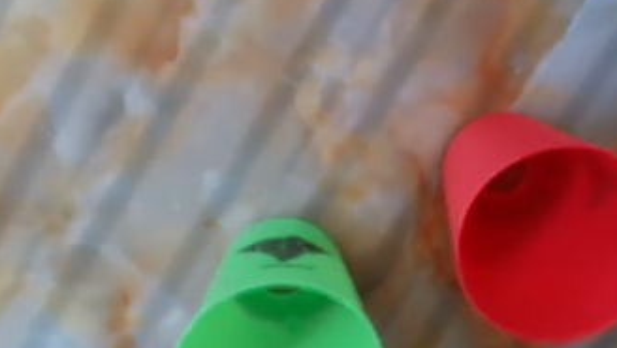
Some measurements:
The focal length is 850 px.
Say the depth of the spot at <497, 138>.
approx. 318 millimetres
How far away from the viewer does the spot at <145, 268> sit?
approx. 391 millimetres
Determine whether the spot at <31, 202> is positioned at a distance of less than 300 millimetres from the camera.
no
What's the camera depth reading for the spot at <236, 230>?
approx. 387 millimetres
